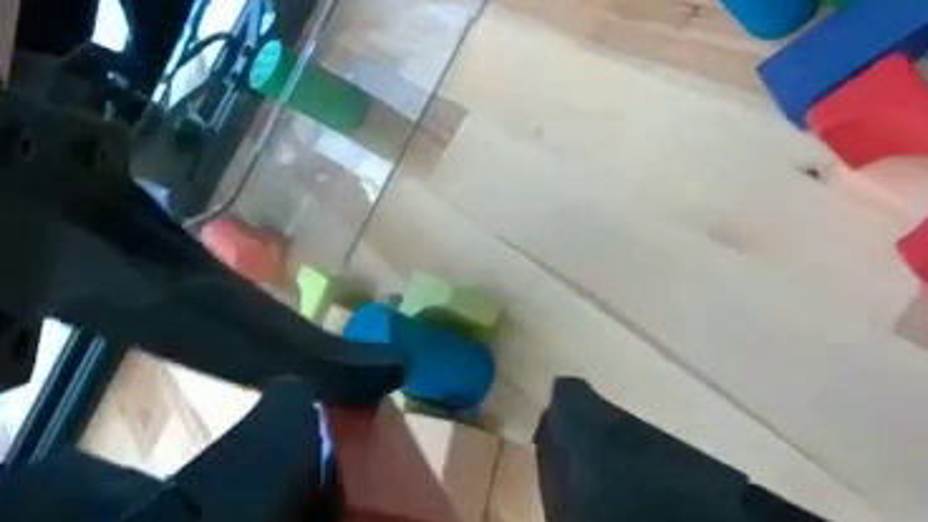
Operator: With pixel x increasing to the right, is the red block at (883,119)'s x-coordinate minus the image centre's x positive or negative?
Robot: Positive
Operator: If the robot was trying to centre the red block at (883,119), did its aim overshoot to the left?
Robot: Yes
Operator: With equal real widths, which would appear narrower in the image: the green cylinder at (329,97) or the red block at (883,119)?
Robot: The green cylinder
